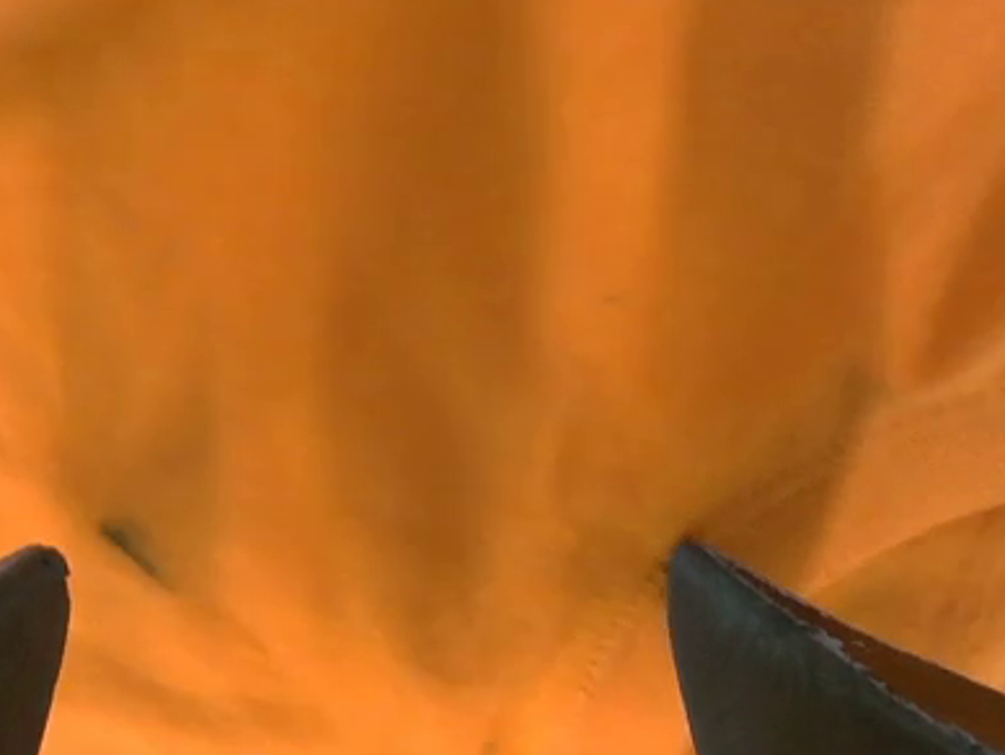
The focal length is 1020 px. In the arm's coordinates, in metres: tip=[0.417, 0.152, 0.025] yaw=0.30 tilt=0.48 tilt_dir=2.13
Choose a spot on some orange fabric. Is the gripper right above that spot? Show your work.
Orange fabric: at (352, 221)
Going straight down, the gripper lands at: (368, 553)
Gap right in the image ≈ -0.002 m
Gap up in the image ≈ 0.051 m
Image right, in the arm's axes = (cos(yaw), sin(yaw)) = (cos(0.30), sin(0.30)) = (0.955, 0.296)
Image up, in the arm's axes = (-sin(yaw), cos(yaw)) = (-0.296, 0.955)
Move = gap right * image right + gap up * image up = -0.002 * (0.955, 0.296) + 0.051 * (-0.296, 0.955) = (-0.017, 0.048) m
Target = tip + move = (0.417, 0.152) + (-0.017, 0.048) = (0.400, 0.200) m
Distance to move = sqrt((-0.017)^2 + 0.048^2) = 0.051 m
Lined up (within 0.02 m)? 0.051 >= 0.02, so no
